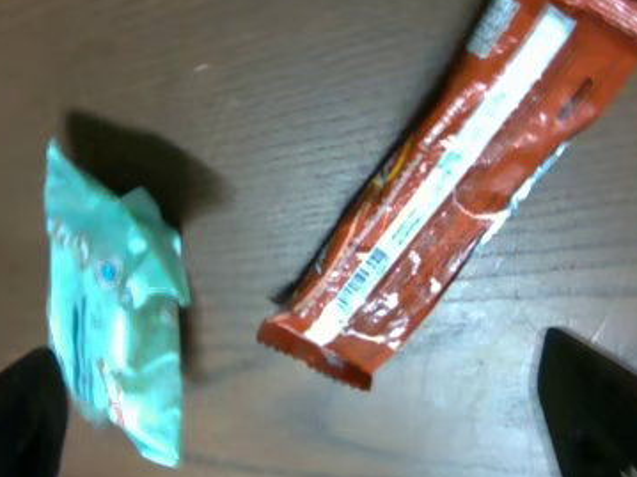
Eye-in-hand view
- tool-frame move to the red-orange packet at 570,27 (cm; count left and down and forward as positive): (-8, -4, 10)
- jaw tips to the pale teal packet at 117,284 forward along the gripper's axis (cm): 10
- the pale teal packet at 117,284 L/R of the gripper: left
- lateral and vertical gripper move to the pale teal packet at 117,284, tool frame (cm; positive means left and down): (6, 5)
